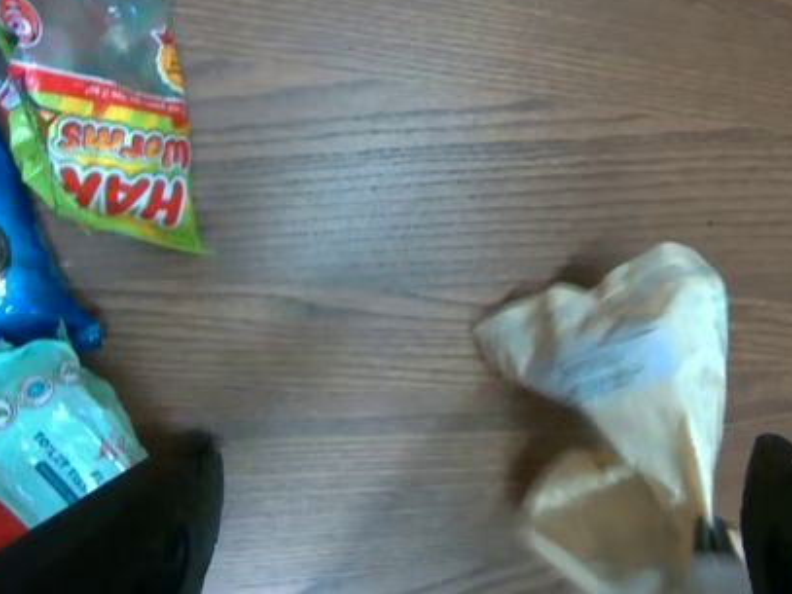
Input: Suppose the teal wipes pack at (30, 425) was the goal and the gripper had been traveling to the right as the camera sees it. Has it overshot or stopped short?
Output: overshot
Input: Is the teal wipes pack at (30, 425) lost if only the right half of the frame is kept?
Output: yes
